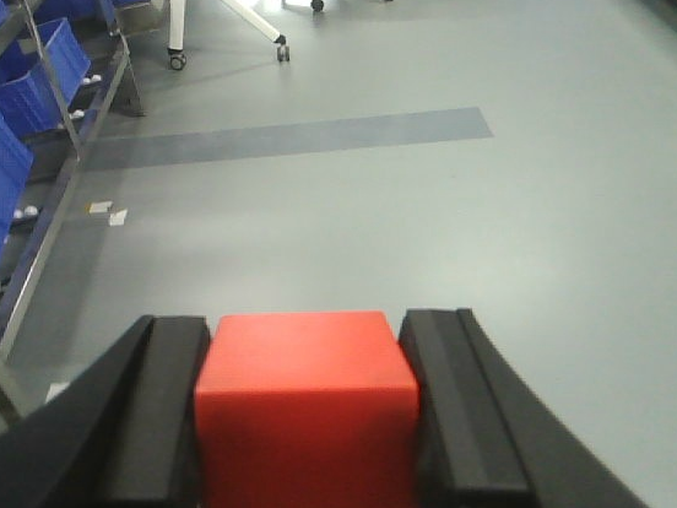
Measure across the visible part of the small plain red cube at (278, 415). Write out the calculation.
Physical span ≈ 3.5 cm
Endpoints: (195, 415), (418, 415)
Span in the image = 418 - 195 = 223 px
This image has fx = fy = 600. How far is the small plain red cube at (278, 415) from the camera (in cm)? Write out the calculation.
Depth = focal length * physical span / span in the image = 600 * 3.5 / 223 = 9.4 cm
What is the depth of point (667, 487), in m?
1.065
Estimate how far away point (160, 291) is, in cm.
151.4
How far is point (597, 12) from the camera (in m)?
2.589
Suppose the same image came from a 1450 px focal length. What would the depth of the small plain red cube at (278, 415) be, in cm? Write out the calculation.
Depth = focal length * physical span / span in the image = 1450 * 3.5 / 223 = 22.8 cm
